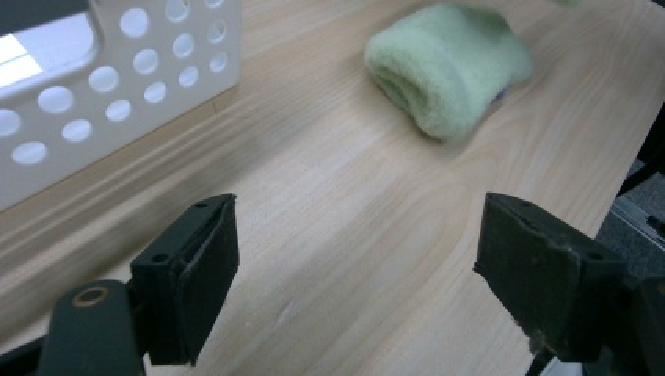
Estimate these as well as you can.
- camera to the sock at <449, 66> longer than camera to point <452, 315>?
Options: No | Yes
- Yes
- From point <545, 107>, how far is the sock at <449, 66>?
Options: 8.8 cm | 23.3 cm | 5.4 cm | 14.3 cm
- 8.8 cm
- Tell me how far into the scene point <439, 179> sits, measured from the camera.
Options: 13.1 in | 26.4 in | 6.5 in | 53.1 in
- 6.5 in
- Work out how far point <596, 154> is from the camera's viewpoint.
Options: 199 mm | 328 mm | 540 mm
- 199 mm
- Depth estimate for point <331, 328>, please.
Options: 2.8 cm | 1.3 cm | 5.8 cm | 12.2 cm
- 12.2 cm
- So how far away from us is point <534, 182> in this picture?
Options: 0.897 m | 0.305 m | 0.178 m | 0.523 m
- 0.178 m
